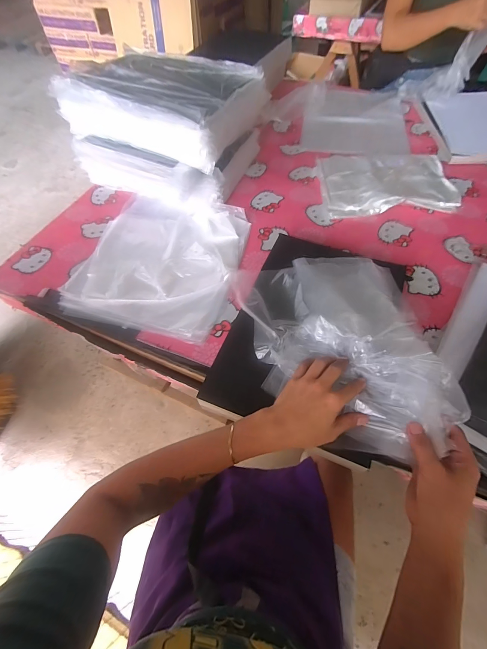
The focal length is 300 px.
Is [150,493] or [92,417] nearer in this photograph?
[150,493]

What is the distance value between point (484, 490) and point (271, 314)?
0.410m

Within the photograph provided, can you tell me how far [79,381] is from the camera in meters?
1.490

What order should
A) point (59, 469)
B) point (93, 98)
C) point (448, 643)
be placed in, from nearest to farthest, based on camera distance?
point (448, 643) → point (93, 98) → point (59, 469)

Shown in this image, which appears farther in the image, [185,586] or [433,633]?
[185,586]

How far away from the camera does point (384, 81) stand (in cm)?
122.0

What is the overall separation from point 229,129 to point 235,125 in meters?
0.034

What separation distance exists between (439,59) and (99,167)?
1.216m

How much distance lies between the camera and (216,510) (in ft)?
1.830

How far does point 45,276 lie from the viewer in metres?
0.656

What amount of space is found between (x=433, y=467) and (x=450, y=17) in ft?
4.290

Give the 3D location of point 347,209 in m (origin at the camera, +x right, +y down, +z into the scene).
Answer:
(0.257, -0.285, 0.737)

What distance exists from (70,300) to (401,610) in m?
0.701

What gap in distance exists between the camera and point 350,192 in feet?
2.491

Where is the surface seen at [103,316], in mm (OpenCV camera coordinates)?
(-274, -15, 580)

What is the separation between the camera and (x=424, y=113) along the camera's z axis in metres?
1.005

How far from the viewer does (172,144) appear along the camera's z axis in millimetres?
638

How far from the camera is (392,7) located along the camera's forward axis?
3.332 feet

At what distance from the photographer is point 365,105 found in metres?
1.035

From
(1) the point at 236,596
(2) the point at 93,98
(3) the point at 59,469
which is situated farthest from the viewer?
(3) the point at 59,469

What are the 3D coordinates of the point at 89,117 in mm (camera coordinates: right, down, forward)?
(-357, -481, 694)

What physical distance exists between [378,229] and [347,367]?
421mm

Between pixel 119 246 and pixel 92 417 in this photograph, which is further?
pixel 92 417
